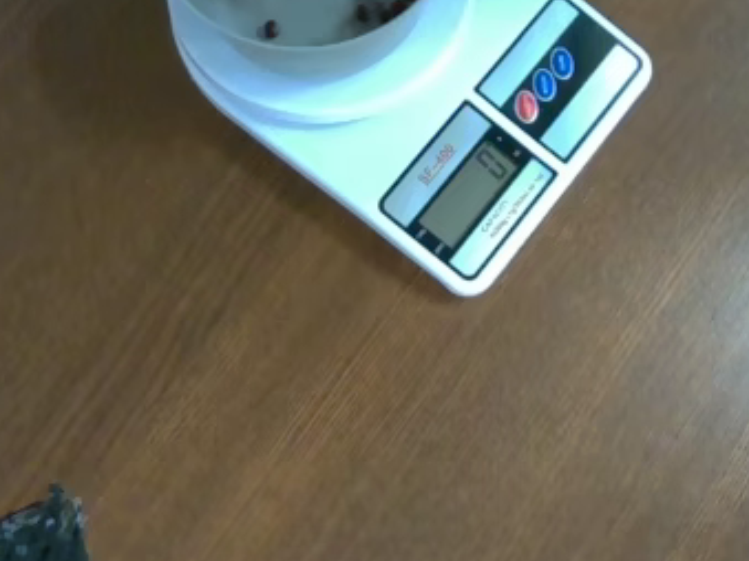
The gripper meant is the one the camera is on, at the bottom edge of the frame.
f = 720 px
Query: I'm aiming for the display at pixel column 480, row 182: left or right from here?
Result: Right
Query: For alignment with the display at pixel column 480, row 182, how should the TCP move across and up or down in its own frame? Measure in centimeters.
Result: Right by 2.3 cm, then down by 2.7 cm
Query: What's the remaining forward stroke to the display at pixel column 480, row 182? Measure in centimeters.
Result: 25.1 cm
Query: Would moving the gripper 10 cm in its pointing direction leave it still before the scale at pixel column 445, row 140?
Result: Yes
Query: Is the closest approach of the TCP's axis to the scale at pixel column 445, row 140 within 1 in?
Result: Yes
